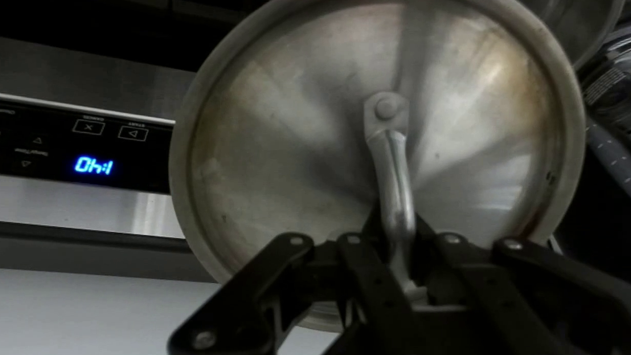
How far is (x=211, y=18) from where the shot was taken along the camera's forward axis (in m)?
0.38

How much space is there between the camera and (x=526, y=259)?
0.11 m

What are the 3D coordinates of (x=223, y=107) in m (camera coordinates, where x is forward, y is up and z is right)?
(0.170, 0.031, -0.041)

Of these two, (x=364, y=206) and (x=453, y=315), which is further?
(x=364, y=206)

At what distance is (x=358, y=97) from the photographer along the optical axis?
6.38 inches

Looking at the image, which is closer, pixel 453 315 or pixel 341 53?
pixel 453 315

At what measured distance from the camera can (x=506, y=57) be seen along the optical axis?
160 millimetres

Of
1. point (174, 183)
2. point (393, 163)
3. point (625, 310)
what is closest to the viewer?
point (625, 310)

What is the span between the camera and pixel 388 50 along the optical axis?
157 mm

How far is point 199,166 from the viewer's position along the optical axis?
175mm

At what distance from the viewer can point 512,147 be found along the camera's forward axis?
172mm

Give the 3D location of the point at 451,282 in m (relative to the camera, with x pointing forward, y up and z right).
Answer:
(0.111, -0.031, 0.041)

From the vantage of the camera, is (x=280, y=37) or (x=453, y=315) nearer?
(x=453, y=315)

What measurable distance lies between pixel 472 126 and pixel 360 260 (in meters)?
0.09

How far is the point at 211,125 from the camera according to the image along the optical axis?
0.563ft

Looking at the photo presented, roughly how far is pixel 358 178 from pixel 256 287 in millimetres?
80

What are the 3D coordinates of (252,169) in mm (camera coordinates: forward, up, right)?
(175, 4, -29)

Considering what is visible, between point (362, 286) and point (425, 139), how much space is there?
87mm

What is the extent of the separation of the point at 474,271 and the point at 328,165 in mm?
84

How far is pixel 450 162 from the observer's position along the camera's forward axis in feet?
0.55

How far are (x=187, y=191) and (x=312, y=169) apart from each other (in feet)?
0.19

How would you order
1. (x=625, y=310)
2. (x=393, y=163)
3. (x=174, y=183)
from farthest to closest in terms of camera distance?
(x=174, y=183) → (x=393, y=163) → (x=625, y=310)

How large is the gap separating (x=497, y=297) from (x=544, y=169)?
0.11m
